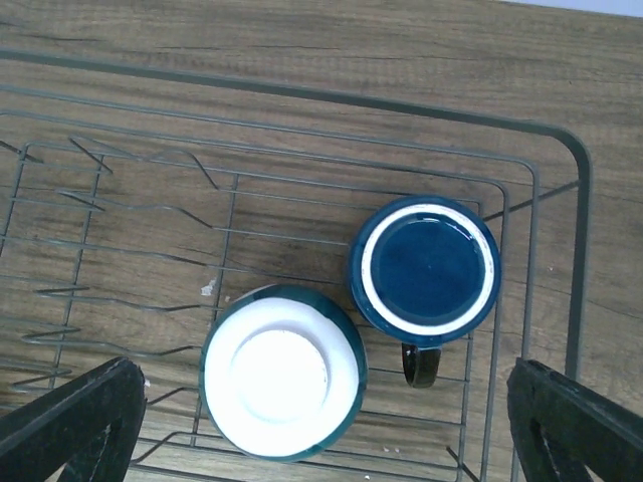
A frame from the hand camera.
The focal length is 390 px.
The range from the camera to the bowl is 22 centimetres.
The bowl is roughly 10 centimetres across.
